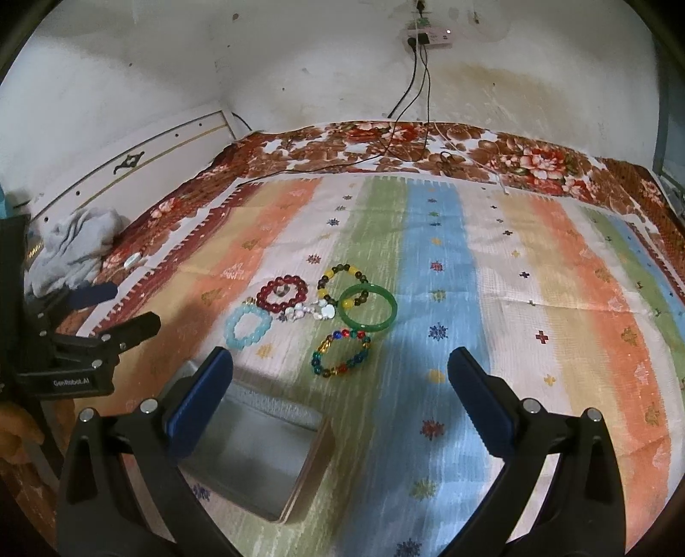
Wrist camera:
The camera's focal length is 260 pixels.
What's the depth of the point at (455, 274) in this frame? No need to be exact.
Answer: Roughly 35 centimetres from the viewpoint.
If you measured from the camera, how much farther would the woven cloth at (513, 299) be than the shallow rectangular metal tin at (262, 458)? No need to be exact.
Answer: The woven cloth at (513, 299) is farther by 11 centimetres.
Looking at this photo, what's the depth of the bed at (535, 164)? No need to be exact.
Answer: Roughly 63 centimetres from the viewpoint.
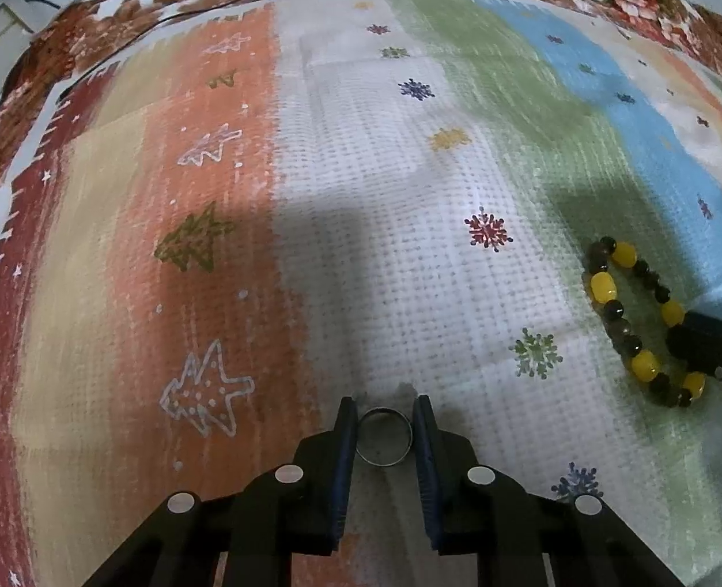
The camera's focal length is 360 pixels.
What's the depth of the woven cloth at (378, 241) in this frame? No need to be exact.
Answer: Roughly 15 centimetres from the viewpoint.
If you measured from the camera, how much farther would the point at (524, 99) be than the point at (395, 154)? No need to be exact.
Answer: The point at (524, 99) is farther by 3 centimetres.
Looking at this photo, what's the depth of the point at (546, 283)? No need to be exact.
Answer: Roughly 14 centimetres from the viewpoint.
